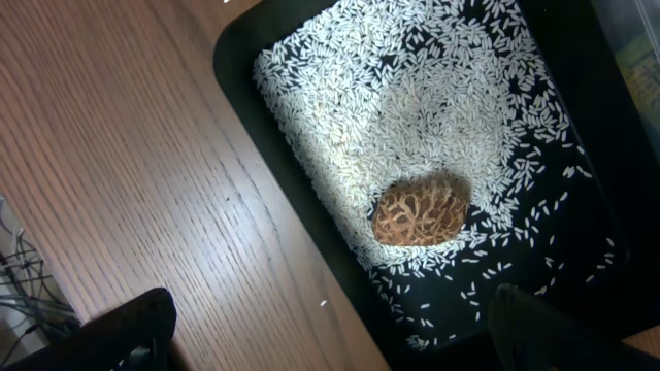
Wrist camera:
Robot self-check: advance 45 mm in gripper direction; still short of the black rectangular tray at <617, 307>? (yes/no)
Yes
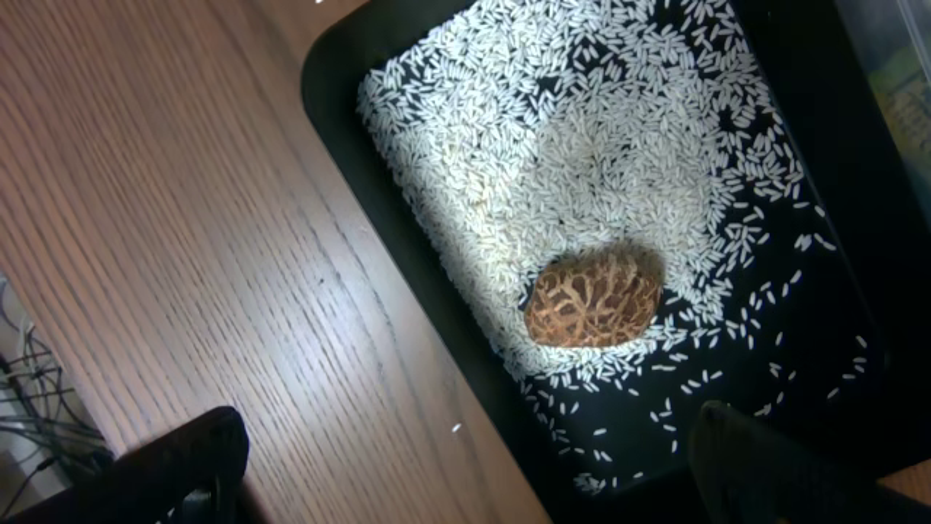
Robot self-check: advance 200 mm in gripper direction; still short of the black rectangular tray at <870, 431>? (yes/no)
No
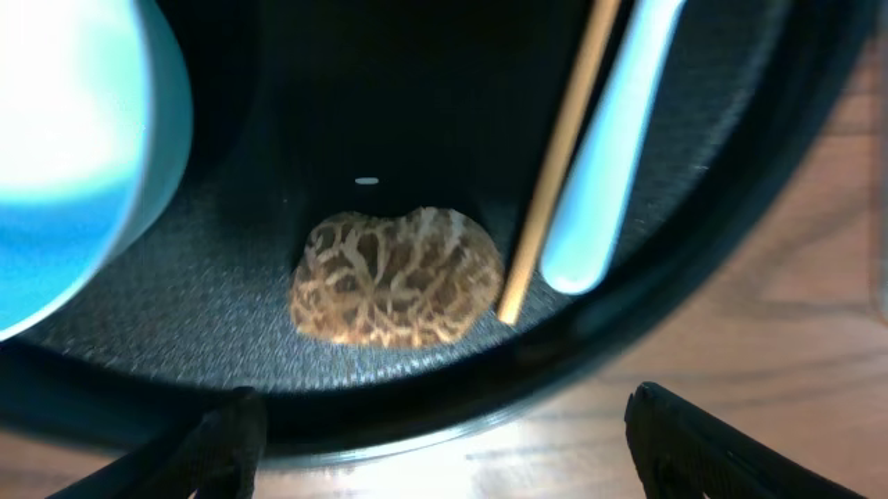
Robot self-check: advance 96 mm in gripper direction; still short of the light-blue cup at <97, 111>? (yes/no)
No
